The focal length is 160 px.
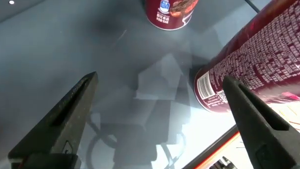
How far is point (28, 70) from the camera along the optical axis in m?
0.203

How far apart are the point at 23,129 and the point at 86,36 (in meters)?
0.136

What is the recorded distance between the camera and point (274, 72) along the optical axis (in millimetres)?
92

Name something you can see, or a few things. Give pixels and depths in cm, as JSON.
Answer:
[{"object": "barcode", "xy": [204, 87], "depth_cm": 17.2}]

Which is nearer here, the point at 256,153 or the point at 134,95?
the point at 256,153

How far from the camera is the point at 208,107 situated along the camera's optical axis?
0.625 feet

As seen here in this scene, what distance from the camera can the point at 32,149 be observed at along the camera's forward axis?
0.218 feet

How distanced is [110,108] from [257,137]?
15.1 cm

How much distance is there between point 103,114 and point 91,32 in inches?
4.42

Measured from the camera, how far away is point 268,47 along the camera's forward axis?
9.1 centimetres

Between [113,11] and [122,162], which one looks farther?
[113,11]

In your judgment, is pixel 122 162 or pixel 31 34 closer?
pixel 122 162

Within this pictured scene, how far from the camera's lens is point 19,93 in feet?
0.640

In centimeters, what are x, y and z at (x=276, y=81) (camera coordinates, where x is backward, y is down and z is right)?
(-9.3, -0.2, 7.2)

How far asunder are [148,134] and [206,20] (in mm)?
173

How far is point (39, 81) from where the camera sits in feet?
0.656

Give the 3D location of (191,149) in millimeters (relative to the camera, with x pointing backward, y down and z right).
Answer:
(-189, 76, 48)

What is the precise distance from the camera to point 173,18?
0.206 metres
